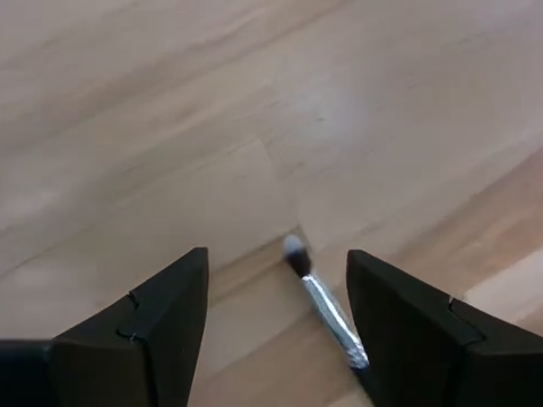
The paintbrush near (324, 304) has a depth from the camera of 12.4 centimeters.
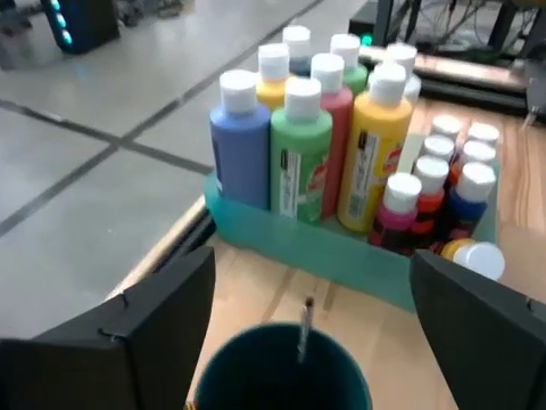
The cup near (281, 367) has a depth from the camera of 20.6 centimeters.
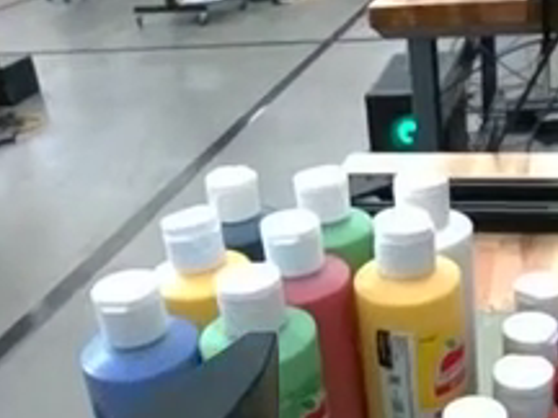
The grey concrete floor near (55, 138) has a depth from the camera of 390.1 centimeters.
